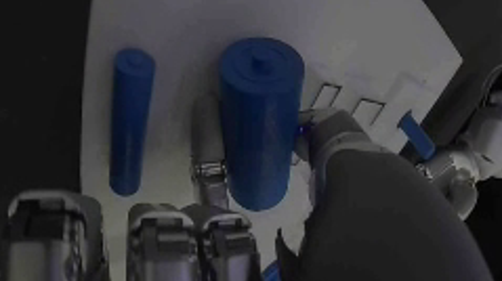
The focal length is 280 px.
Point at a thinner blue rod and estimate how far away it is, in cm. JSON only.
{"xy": [131, 116], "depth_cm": 9.0}
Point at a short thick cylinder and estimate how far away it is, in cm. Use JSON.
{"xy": [259, 120], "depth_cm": 11.0}
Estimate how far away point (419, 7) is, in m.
0.179
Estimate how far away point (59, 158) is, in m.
0.100
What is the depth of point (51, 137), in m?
0.093
